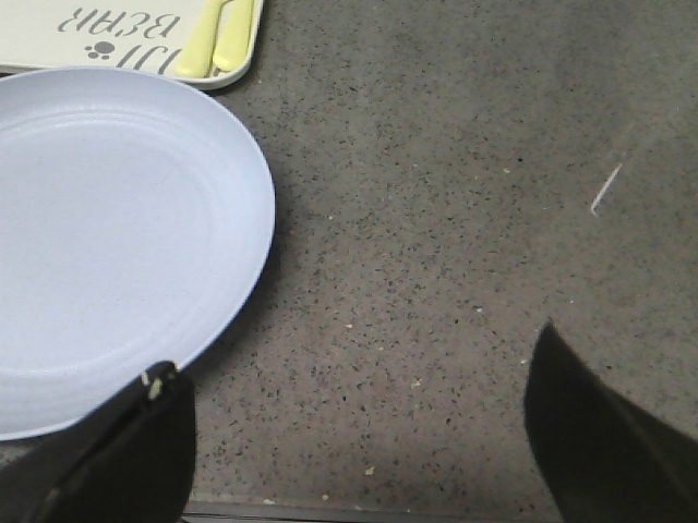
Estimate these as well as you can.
The estimated depth of the point at (227, 83) from the camera is 370 mm.
Comparing the point at (243, 243) and the point at (123, 116), the more distant object is the point at (123, 116).
Out of the point at (257, 366) and the point at (633, 74), closest to the camera is the point at (257, 366).
